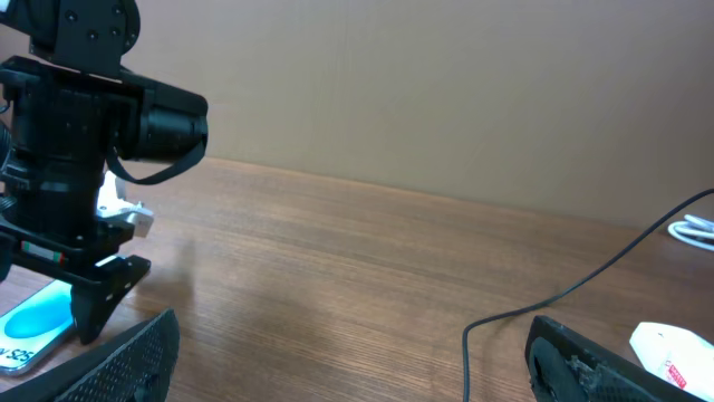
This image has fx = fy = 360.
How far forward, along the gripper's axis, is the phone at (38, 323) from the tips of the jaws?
15.9 centimetres
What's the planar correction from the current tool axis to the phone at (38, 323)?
left: 26.8 centimetres, then down: 15.0 centimetres
